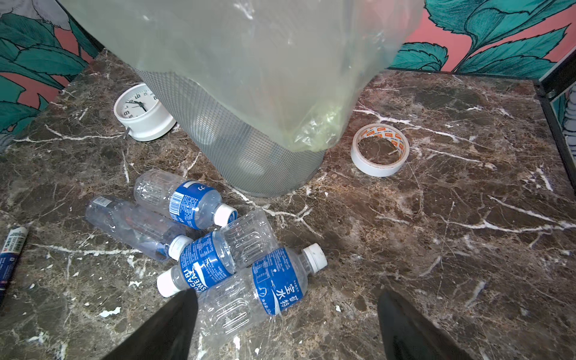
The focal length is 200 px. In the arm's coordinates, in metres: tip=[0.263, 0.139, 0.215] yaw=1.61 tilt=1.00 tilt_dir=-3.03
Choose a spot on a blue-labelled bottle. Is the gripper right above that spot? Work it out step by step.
Blue-labelled bottle: pixel (178, 198)
Spot straight below the gripper: (300, 307)
Gap right in the picture ≈ -0.168 m
Gap up in the picture ≈ 0.130 m
Picture right, in the arm's axes = (cos(yaw), sin(yaw)) = (cos(1.61), sin(1.61)) = (-0.039, 0.999)
Picture up, in the arm's axes = (-sin(yaw), cos(yaw)) = (-0.999, -0.039)
Move = gap right × picture right + gap up × picture up = -0.168 × (-0.039, 0.999) + 0.130 × (-0.999, -0.039) = (-0.123, -0.173) m
Target = tip + move = (0.263, 0.139) + (-0.123, -0.173) = (0.140, -0.034) m
Length of the move = √((-0.123)² + (-0.173)²) = 0.212 m
Lined up (within 0.02 m)? 0.212 ≥ 0.02, so no
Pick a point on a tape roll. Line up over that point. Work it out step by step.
Tape roll: pixel (385, 131)
Spot straight below the gripper: (300, 307)
Gap right in the picture ≈ 0.166 m
Gap up in the picture ≈ 0.260 m
Picture right, in the arm's axes = (cos(yaw), sin(yaw)) = (cos(1.61), sin(1.61)) = (-0.039, 0.999)
Picture up, in the arm's axes = (-sin(yaw), cos(yaw)) = (-0.999, -0.039)
Move = gap right × picture right + gap up × picture up = 0.166 × (-0.039, 0.999) + 0.260 × (-0.999, -0.039) = (-0.266, 0.156) m
Target = tip + move = (0.263, 0.139) + (-0.266, 0.156) = (-0.003, 0.295) m
Length of the move = √((-0.266)² + 0.156²) = 0.308 m
Lined up before the move (within 0.02 m)? 0.308 ≥ 0.02, so no
